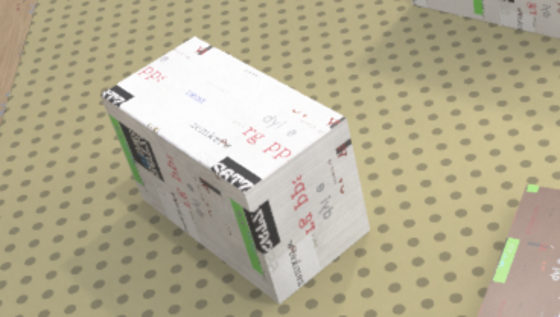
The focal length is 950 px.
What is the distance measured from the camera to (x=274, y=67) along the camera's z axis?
2.069 ft

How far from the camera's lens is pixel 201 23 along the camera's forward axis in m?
0.692

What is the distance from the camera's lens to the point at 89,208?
0.561m

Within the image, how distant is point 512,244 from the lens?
0.455m

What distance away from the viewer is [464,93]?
568 mm

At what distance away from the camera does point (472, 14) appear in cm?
62.3

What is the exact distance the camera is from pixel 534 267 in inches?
17.38
